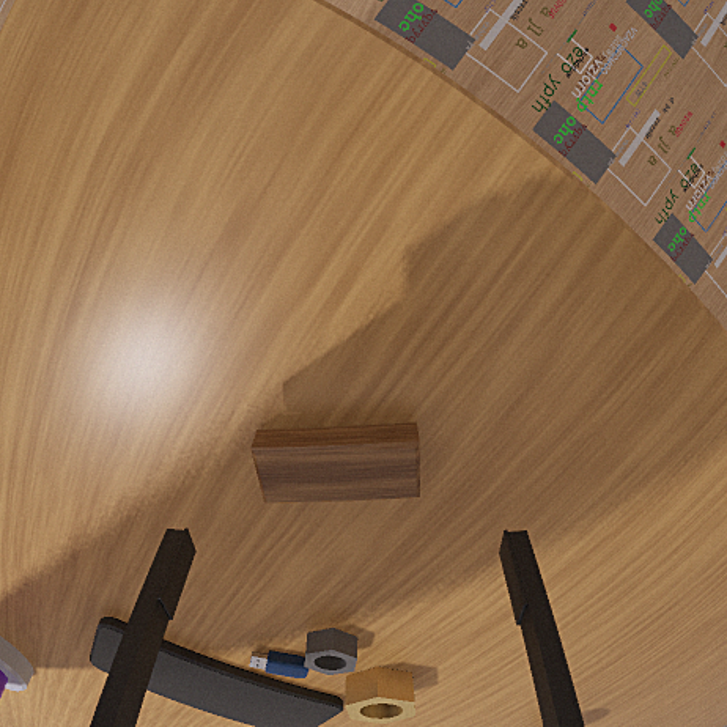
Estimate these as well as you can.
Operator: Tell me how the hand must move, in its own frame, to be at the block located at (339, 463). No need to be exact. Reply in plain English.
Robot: In the tool frame, the block located at (339, 463) is offset from the fingertips by 0cm left, 0cm up and 3cm forward.
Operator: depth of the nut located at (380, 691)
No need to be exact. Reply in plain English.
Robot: The estimated depth of the nut located at (380, 691) from the camera is 22cm.
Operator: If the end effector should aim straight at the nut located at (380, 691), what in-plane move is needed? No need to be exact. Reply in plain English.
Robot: The alignment correction needed for the nut located at (380, 691) in the gripper frame is 1cm right and 16cm down.
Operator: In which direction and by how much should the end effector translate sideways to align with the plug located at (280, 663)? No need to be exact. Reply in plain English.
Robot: Taken left-right from the claw, the plug located at (280, 663) is located 4cm left.
